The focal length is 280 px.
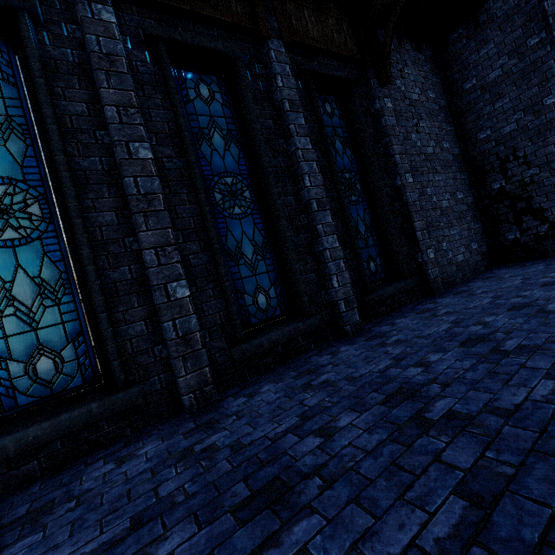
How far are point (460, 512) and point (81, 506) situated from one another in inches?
108

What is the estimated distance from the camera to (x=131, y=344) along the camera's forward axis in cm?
358

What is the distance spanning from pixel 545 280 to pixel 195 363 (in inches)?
256

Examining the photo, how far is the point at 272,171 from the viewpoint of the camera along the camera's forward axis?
5.13 metres

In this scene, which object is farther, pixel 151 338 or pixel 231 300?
pixel 231 300

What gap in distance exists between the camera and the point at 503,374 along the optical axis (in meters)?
2.50

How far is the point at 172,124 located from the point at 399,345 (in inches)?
187

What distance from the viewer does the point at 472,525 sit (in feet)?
4.28

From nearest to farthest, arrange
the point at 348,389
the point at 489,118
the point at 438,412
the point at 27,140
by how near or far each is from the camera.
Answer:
the point at 438,412 < the point at 348,389 < the point at 27,140 < the point at 489,118

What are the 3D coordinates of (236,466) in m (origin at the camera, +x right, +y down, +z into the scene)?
(-0.33, 1.52, 2.23)

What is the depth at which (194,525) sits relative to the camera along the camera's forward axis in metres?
1.75

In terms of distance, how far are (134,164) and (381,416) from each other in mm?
4072

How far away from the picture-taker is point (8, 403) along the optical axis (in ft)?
10.2

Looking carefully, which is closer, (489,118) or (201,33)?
(201,33)

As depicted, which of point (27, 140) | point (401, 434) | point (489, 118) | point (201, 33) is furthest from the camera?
point (489, 118)

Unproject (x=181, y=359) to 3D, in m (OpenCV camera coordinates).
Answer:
(-1.24, 1.06, 3.60)

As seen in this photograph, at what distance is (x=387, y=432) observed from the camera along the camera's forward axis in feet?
7.03

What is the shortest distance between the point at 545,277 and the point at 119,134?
791 cm

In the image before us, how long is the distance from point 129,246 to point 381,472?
3.70 meters

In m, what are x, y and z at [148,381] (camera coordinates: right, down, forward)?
(-1.68, 1.36, 3.62)

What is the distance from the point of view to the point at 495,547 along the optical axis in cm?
119

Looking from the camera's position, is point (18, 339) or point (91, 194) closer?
point (18, 339)

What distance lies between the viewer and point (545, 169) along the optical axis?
23.9 feet
